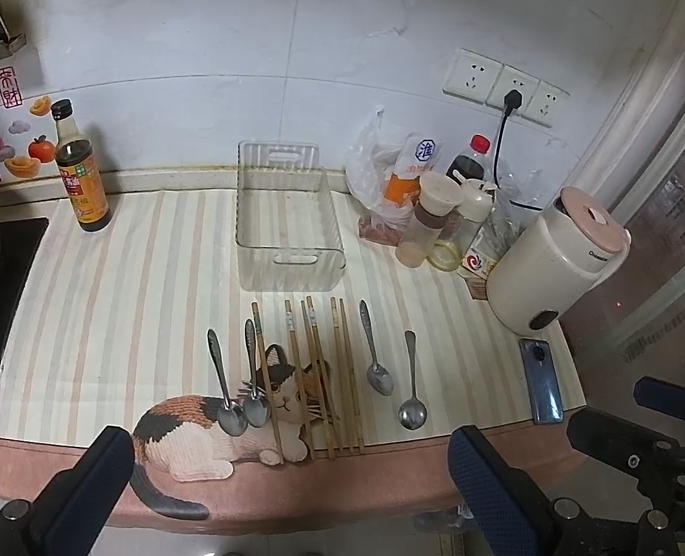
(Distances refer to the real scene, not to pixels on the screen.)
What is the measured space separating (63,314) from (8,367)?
0.124 metres

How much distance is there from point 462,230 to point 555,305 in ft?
0.655

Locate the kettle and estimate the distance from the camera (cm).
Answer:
[556,263], 50.7 cm

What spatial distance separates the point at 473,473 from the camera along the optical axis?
9.5cm

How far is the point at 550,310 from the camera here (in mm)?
561

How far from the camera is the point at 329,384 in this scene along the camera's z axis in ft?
1.631

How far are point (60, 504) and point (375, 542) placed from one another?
1.260 metres

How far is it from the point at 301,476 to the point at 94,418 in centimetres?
27.8

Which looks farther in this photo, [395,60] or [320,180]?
[320,180]

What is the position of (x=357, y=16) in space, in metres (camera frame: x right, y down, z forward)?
(0.036, -0.382, 0.459)

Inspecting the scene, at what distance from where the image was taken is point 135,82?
469mm

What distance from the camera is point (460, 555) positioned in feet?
3.358

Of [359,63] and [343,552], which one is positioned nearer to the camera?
[359,63]

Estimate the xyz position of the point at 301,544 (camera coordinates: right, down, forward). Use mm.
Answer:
(-102, 825, 962)

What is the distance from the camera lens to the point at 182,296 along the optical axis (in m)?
0.522

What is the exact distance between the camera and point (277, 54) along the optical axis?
49.1 centimetres

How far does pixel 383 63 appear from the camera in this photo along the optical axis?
1.733 feet

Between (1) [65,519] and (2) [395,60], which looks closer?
(1) [65,519]
